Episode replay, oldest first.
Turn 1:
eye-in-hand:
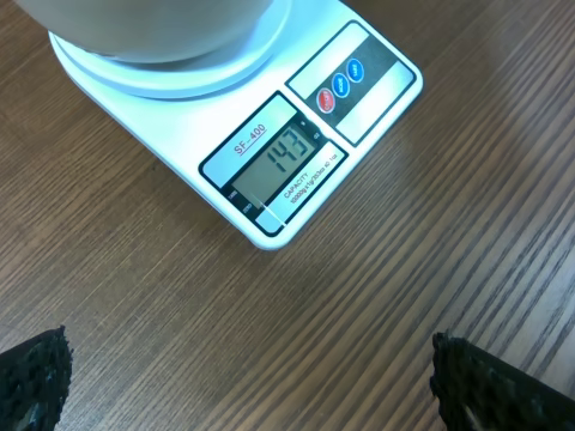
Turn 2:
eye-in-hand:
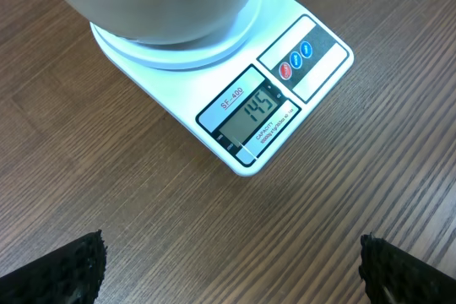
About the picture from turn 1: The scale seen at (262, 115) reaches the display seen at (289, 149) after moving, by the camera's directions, 0.6 inches to the right, 0.8 inches down and 0.1 inches back.
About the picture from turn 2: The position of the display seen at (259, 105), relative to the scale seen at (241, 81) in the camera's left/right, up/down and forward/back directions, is 0.6 inches to the right, 0.8 inches down and 0.1 inches back.
